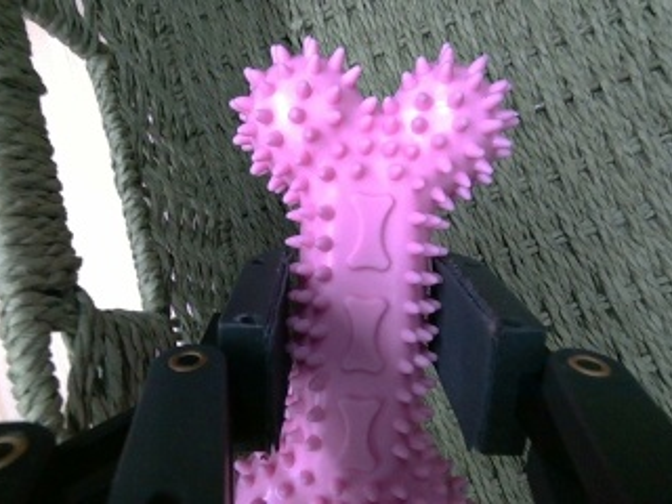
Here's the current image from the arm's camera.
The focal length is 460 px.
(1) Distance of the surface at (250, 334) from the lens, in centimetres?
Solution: Somewhere near 6.8 cm.
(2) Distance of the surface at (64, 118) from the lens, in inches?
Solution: About 8.8 in from the camera.
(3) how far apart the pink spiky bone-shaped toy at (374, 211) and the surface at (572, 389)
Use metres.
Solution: Around 0.040 m.
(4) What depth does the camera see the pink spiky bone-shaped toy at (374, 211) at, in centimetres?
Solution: The pink spiky bone-shaped toy at (374, 211) sits about 8.0 cm away.
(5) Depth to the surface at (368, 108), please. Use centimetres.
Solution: Around 8.0 cm.
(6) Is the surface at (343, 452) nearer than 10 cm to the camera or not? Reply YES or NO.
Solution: YES
